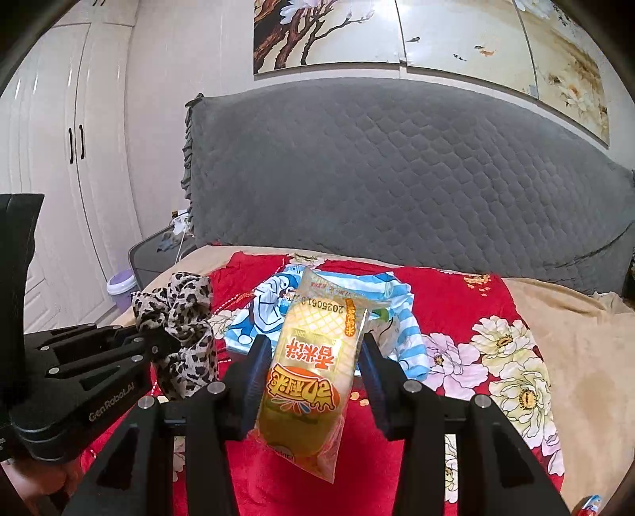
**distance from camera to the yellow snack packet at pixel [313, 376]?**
around 0.098 m

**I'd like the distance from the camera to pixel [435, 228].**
around 0.666 m

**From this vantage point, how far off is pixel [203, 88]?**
around 0.833 m

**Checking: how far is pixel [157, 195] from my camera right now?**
around 1.213 m

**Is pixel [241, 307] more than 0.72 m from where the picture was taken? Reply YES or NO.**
NO

